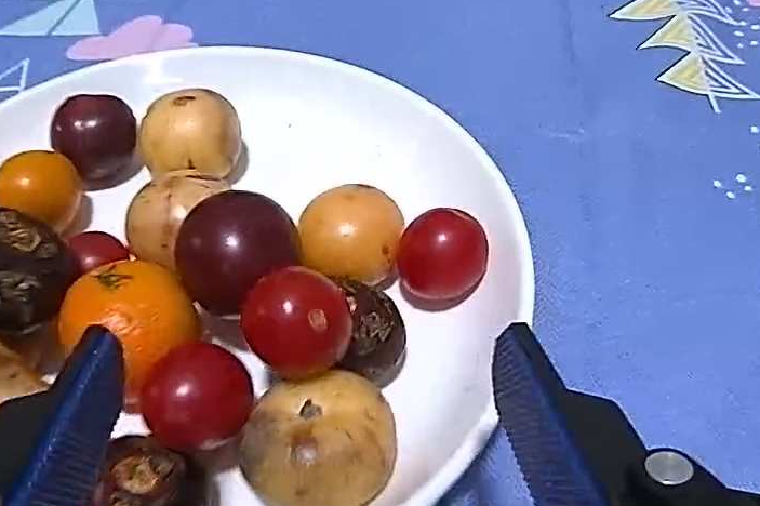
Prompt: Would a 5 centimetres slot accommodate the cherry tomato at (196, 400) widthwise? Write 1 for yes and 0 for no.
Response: 1

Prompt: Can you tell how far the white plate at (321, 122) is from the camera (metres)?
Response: 0.297 metres.

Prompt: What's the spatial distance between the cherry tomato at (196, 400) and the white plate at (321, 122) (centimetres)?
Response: 15.9 centimetres.

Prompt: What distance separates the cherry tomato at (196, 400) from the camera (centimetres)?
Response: 16.5 centimetres.

